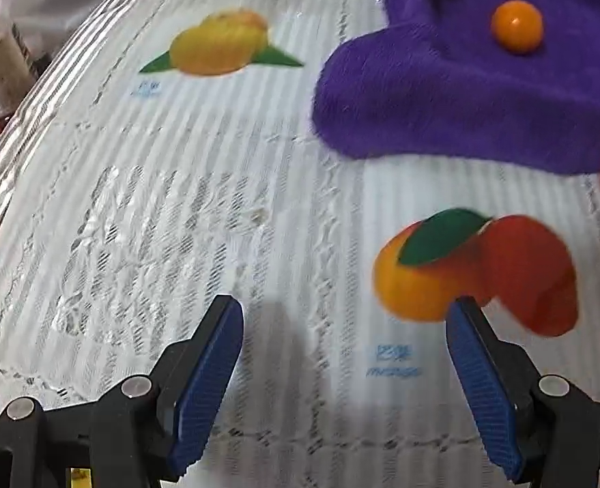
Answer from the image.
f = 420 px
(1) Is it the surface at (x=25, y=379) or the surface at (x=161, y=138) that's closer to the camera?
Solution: the surface at (x=25, y=379)
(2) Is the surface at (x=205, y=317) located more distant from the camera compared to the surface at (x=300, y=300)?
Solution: nope
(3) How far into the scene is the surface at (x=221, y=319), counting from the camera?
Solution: 10.8 cm
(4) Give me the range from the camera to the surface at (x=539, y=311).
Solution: 13.5 cm
